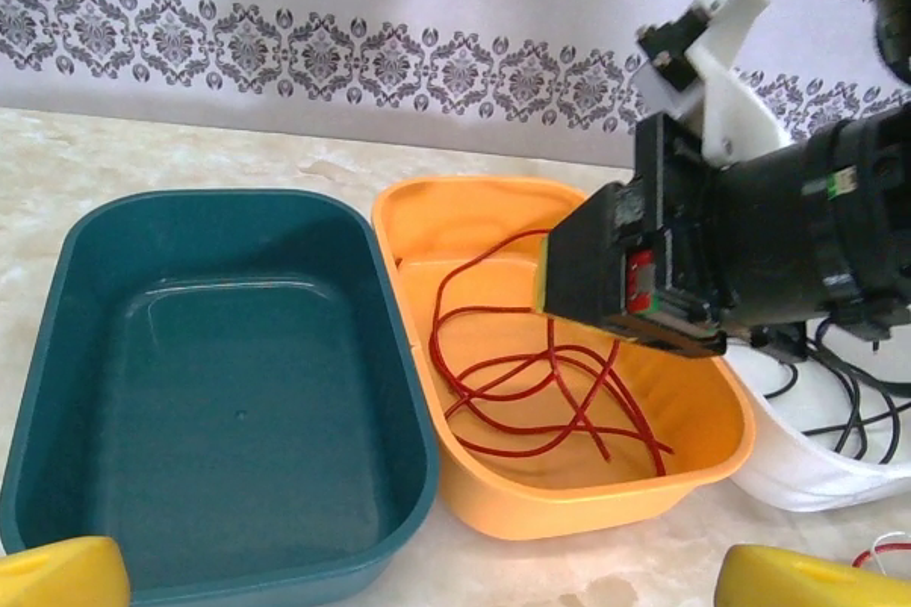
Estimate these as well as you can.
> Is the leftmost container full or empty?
It is empty.
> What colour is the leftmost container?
The leftmost container is dark teal.
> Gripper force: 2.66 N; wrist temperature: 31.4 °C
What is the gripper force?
The gripper force is 2.66 N.
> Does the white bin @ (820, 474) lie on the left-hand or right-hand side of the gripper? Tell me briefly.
I'm going with right.
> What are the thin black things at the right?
Cables
